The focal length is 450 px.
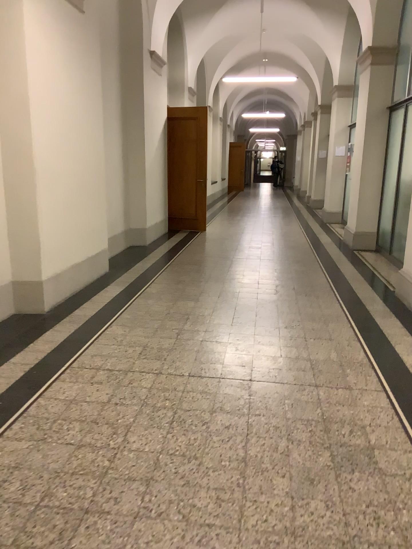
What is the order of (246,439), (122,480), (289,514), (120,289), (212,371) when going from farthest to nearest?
(120,289) > (212,371) > (246,439) > (122,480) > (289,514)

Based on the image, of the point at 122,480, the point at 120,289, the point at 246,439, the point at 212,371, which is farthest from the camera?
the point at 120,289

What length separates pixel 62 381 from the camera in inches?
110

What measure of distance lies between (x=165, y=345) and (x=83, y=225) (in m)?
2.12

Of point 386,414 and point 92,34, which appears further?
point 92,34

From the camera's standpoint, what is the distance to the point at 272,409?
2537 millimetres

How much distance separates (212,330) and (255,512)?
198 cm

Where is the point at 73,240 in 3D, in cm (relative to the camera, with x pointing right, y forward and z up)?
(-136, 467, 29)

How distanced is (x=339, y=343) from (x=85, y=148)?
3.26 metres

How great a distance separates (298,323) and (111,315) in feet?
5.31

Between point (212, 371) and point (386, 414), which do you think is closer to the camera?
point (386, 414)

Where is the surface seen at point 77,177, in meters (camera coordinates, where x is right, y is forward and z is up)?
(-1.31, 4.66, 0.93)

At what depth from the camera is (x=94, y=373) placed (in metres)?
2.91

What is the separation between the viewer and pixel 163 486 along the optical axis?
75.1 inches

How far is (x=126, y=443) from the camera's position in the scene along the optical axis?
2.19 meters

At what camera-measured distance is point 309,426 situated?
2.37m

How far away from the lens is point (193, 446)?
2.19 metres

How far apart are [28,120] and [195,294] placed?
86.9 inches

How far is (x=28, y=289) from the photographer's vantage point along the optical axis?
400 cm

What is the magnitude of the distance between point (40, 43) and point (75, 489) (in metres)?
3.44

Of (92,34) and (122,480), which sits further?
(92,34)

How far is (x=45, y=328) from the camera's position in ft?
12.0

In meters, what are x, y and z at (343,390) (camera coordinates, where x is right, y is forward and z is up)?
(0.84, 2.76, -0.74)
